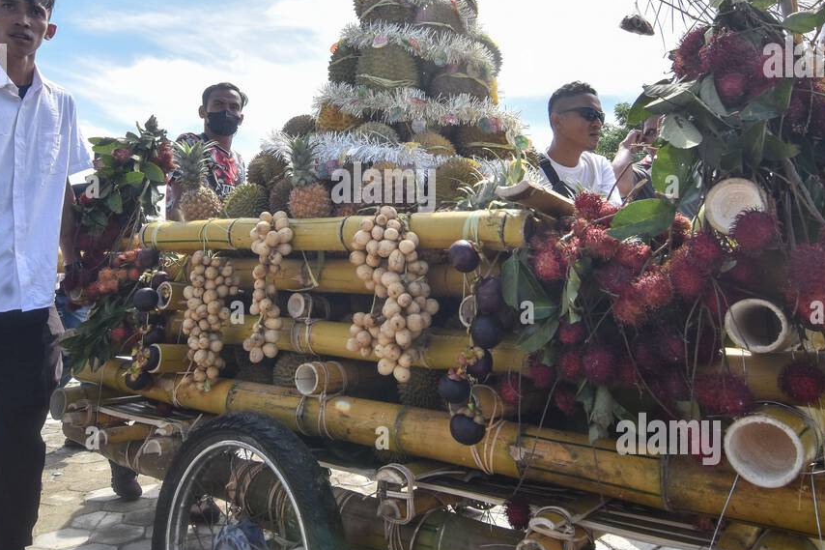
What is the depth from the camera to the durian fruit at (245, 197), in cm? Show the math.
Opposite edges: (222, 202), (269, 202)
True size across the line of sight ≈ 21.8 cm
Size in the image = 269 − 222 = 47 px
Focal length ≈ 710 px
Depth = focal length × true size ÷ size in the image = 710 × 21.8 ÷ 47 = 329.3 cm
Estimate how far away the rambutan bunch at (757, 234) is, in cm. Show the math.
Opposite edges: (729, 232), (779, 232)
True size across the line of sight ≈ 11.4 cm
Size in the image = 779 − 729 = 50 px
Depth = focal length × true size ÷ size in the image = 710 × 11.4 ÷ 50 = 161.9 cm
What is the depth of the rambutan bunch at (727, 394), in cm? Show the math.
Opposite edges: (694, 394), (751, 394)
True size across the line of sight ≈ 13.2 cm
Size in the image = 751 − 694 = 57 px
Depth = focal length × true size ÷ size in the image = 710 × 13.2 ÷ 57 = 164.4 cm
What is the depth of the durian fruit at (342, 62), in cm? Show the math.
Opposite edges: (341, 40), (341, 83)
True size across the line of sight ≈ 23.9 cm
Size in the image = 83 − 40 = 43 px
Depth = focal length × true size ÷ size in the image = 710 × 23.9 ÷ 43 = 394.6 cm
